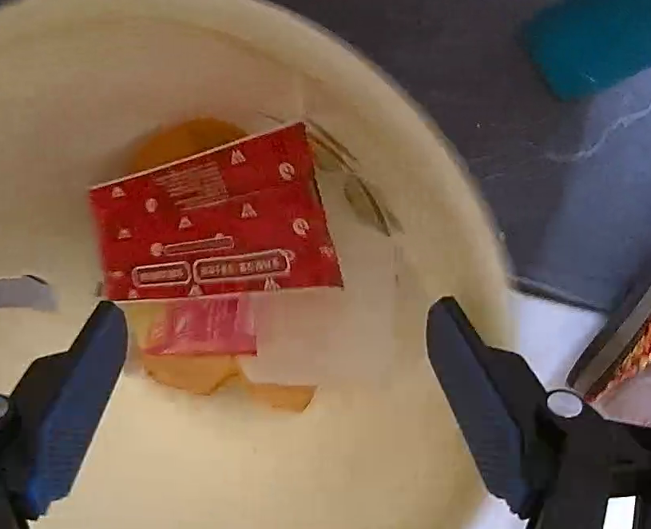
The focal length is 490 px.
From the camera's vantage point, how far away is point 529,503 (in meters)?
0.068

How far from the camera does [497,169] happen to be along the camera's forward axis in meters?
0.360

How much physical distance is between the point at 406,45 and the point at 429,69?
2.6 centimetres

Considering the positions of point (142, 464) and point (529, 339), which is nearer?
point (142, 464)

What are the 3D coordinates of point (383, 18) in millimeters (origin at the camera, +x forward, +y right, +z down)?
(342, 48, -186)

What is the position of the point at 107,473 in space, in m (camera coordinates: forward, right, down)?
(0.216, -0.105, 0.110)

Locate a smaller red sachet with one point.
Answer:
(202,328)

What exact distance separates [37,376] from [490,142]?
0.350m

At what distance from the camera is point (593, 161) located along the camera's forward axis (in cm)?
35.9

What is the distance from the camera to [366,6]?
34.1 centimetres

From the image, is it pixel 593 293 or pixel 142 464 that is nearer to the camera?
pixel 142 464

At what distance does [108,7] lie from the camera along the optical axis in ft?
0.351

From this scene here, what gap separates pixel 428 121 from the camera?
0.356 metres

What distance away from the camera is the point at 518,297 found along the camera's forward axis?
1.158ft

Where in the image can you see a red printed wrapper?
[214,232]

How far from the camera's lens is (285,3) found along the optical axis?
340 mm

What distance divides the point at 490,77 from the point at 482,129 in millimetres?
42

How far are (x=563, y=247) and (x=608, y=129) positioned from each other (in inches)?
4.20

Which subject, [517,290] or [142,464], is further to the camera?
[517,290]
